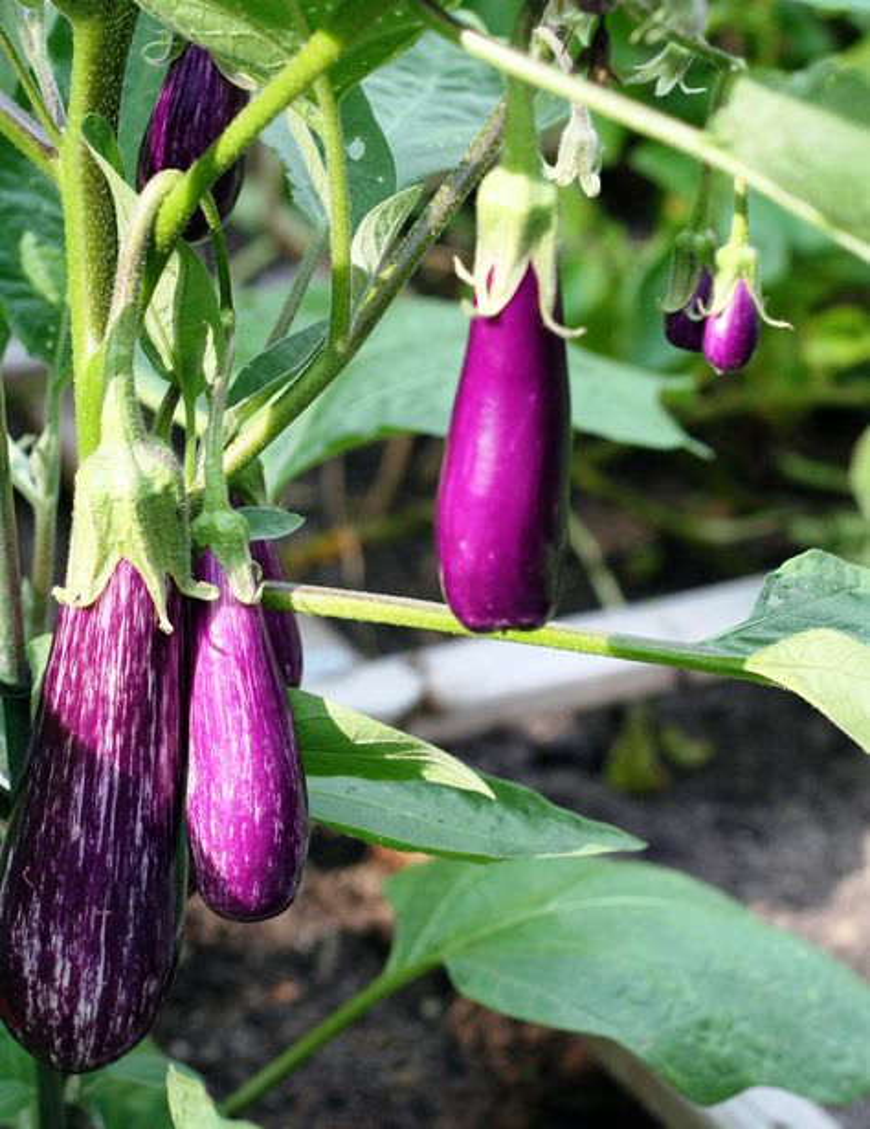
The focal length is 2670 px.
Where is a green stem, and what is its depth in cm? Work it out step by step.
Pixel: (542, 636)
Edges: (263, 595), (769, 683)
Apparent span = √((769 − 263)² + (683 − 595)²) = 514 px
True span ≈ 16.1 cm
Distance = focal length × true span ÷ apparent span = 2670 × 16.1 ÷ 514 = 83.6 cm
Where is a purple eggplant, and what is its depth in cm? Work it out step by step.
Pixel: (239, 760)
Edges: (210, 551), (254, 918)
Apparent span = √((254 − 210)² + (918 − 551)²) = 370 px
True span ≈ 11.0 cm
Distance = focal length × true span ÷ apparent span = 2670 × 11.0 ÷ 370 = 79.4 cm
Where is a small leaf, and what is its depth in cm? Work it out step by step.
Pixel: (430, 793)
Edges: (301, 746), (635, 849)
Apparent span = √((635 − 301)² + (849 − 746)²) = 350 px
True span ≈ 13.1 cm
Distance = focal length × true span ÷ apparent span = 2670 × 13.1 ÷ 350 = 99.9 cm
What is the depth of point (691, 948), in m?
1.401
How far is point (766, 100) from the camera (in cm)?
64.8
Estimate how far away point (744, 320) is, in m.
0.875
